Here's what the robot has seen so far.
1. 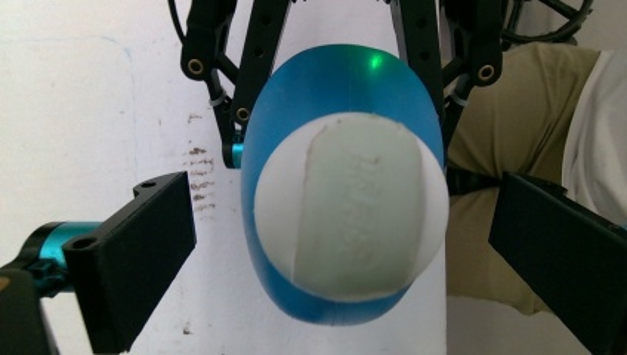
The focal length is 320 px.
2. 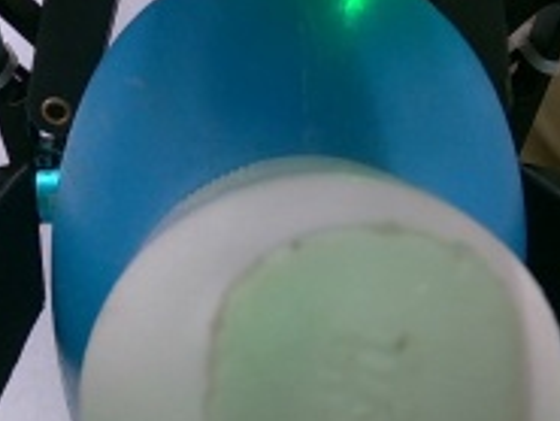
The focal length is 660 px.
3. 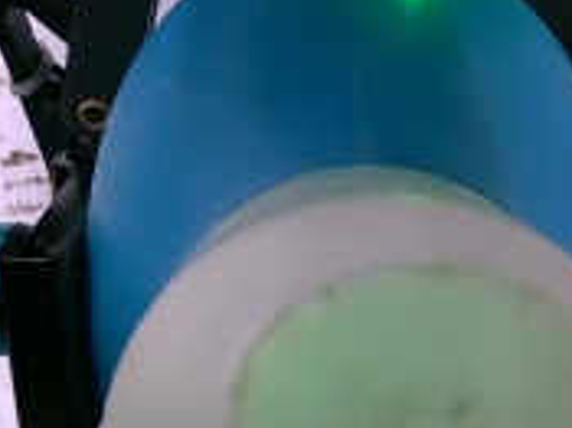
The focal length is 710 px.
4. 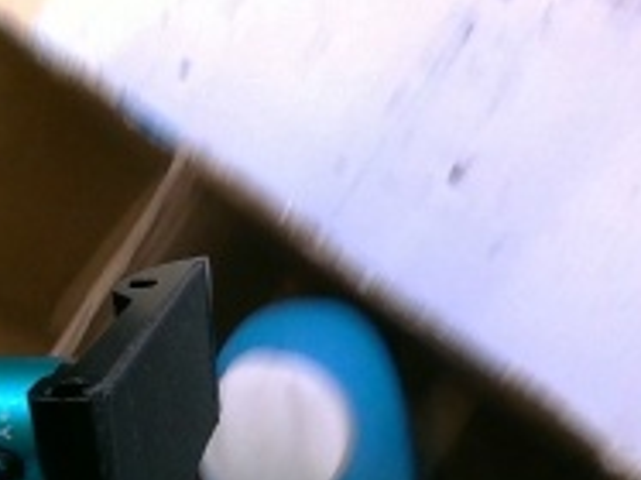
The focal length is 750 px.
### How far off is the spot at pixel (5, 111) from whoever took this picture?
29.4 centimetres

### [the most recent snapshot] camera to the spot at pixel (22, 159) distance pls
31.5 centimetres

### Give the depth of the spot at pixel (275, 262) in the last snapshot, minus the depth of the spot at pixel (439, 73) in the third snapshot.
29.3 centimetres

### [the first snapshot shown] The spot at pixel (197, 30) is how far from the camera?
12.1 centimetres

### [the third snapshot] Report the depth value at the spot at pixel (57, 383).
8.5 centimetres

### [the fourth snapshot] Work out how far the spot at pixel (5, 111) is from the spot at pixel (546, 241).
23.8 centimetres

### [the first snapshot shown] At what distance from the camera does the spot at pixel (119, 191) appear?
31.8 centimetres

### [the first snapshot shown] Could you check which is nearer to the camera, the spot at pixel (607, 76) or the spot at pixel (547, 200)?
the spot at pixel (547, 200)

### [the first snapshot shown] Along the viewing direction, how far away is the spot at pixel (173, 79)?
31.3 centimetres

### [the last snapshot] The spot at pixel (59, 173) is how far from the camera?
33.7 centimetres

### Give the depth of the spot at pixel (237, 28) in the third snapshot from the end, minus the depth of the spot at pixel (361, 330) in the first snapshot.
-25.5 centimetres

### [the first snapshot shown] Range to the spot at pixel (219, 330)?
32.0 centimetres

